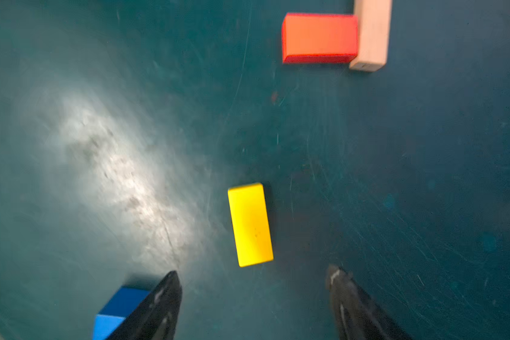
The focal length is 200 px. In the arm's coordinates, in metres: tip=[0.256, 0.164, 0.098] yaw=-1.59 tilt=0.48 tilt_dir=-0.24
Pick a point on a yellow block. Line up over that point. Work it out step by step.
Yellow block: at (251, 224)
Where the gripper would land: (246, 243)
Offset right in the image ≈ 0.004 m
Offset up in the image ≈ 0.014 m
Image right, in the arm's axes = (cos(yaw), sin(yaw)) = (cos(-1.59), sin(-1.59)) = (-0.019, -1.000)
Image up, in the arm's axes = (-sin(yaw), cos(yaw)) = (1.000, -0.019)
Move = offset right * image right + offset up * image up = 0.004 * (-0.019, -1.000) + 0.014 * (1.000, -0.019) = (0.014, -0.004) m
New position = tip + move = (0.256, 0.164) + (0.014, -0.004) = (0.270, 0.160) m
Length of the move = sqrt(0.014^2 + (-0.004)^2) = 0.015 m
Lined up to begin with (within 0.02 m)? 0.015 < 0.02, so yes
